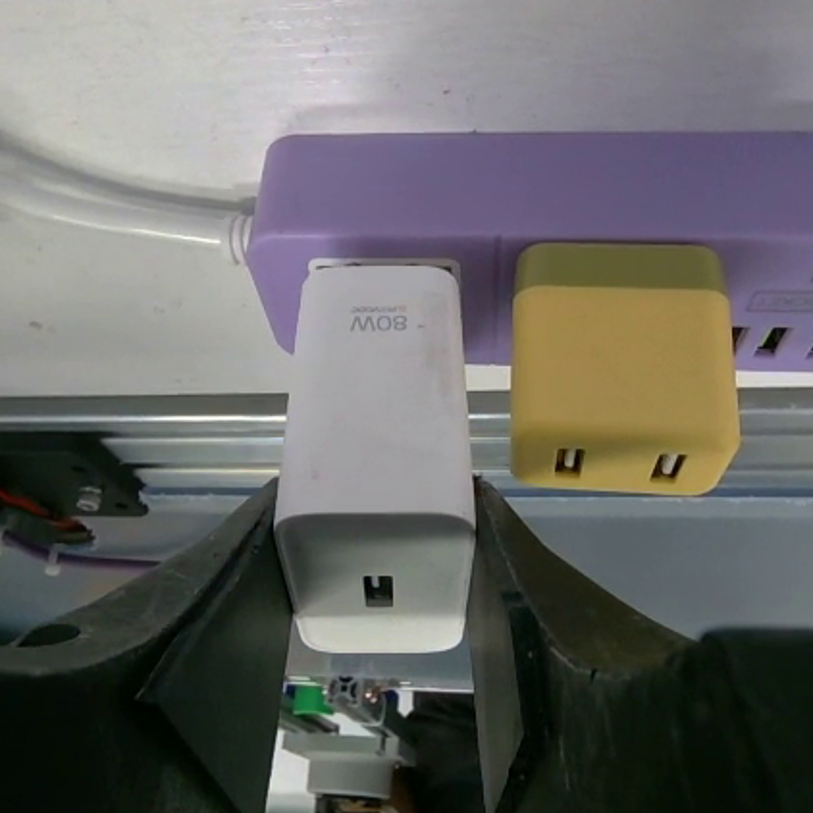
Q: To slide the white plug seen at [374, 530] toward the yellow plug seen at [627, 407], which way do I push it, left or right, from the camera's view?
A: right
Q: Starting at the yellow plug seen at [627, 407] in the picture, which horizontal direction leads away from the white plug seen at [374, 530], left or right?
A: right
